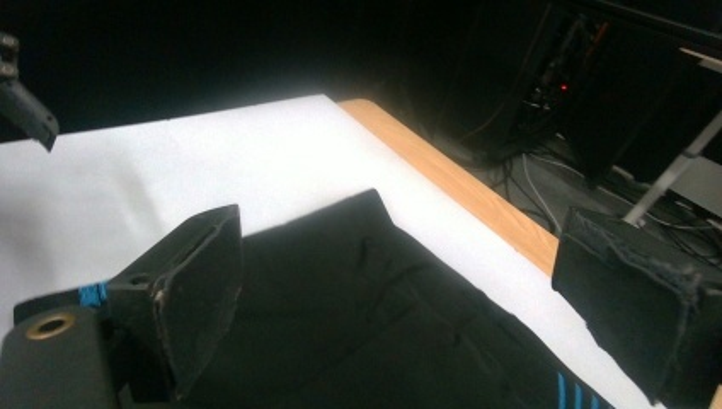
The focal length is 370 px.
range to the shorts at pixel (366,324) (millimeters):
303
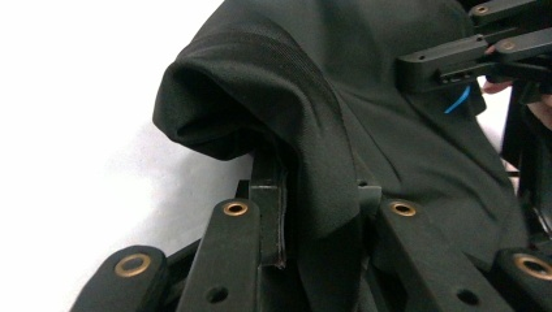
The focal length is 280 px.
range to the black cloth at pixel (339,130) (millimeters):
78
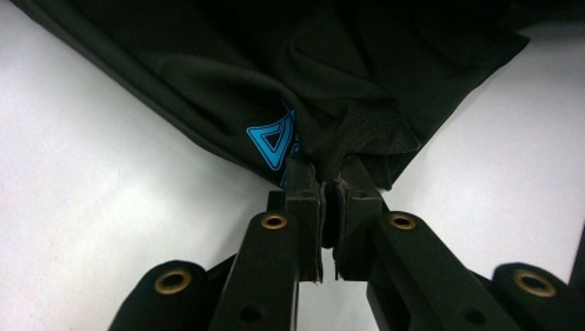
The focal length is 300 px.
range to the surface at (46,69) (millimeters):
178
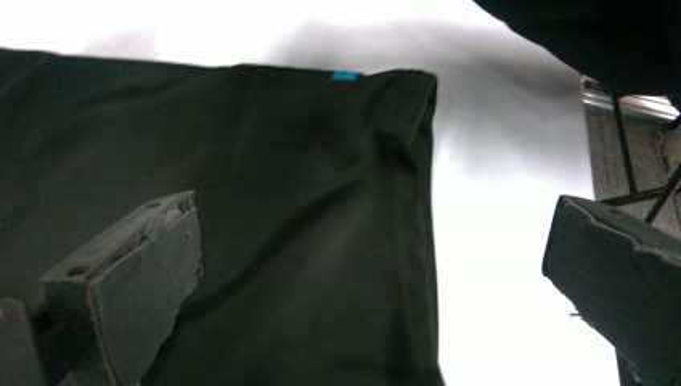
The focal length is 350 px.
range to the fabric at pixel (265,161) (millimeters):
182
